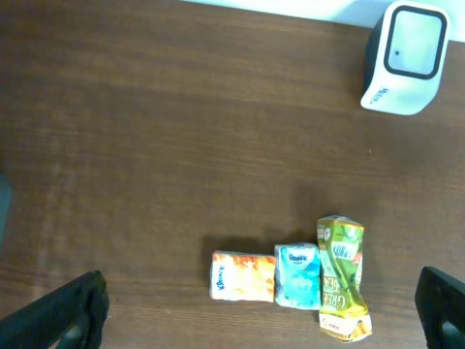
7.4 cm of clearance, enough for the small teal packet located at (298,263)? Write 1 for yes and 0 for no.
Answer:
1
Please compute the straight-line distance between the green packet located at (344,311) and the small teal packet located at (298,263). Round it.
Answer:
About 7 cm
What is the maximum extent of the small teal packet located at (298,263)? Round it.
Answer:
About 7 cm
